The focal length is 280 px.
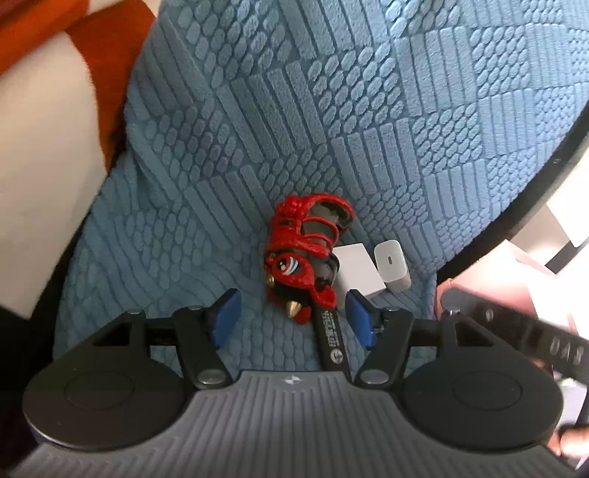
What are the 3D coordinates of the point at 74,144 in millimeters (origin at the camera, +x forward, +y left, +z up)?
(112, 123, 50)

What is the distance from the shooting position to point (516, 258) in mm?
232

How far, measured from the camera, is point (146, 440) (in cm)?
3.7

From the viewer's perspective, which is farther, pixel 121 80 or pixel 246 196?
pixel 246 196

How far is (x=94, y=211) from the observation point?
0.498 feet

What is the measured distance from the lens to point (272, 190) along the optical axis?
0.223 m

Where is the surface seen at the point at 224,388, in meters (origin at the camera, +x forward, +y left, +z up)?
(0.056, 0.017, -0.036)

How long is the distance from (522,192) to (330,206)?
241 mm

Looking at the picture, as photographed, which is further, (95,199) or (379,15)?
(95,199)

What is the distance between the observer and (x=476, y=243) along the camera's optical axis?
0.280 m

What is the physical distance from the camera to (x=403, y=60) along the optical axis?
14.7 cm

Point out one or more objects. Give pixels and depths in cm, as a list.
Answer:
- blue textured cover [258,129]: 18.5 cm

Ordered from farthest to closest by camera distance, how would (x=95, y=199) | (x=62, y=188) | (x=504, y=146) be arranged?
(x=504, y=146), (x=95, y=199), (x=62, y=188)

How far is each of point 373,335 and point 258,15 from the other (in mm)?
181

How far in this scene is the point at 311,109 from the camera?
177mm

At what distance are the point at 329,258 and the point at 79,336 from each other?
0.619 ft

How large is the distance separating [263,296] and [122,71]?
20.1 centimetres

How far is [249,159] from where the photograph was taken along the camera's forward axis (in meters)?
0.203
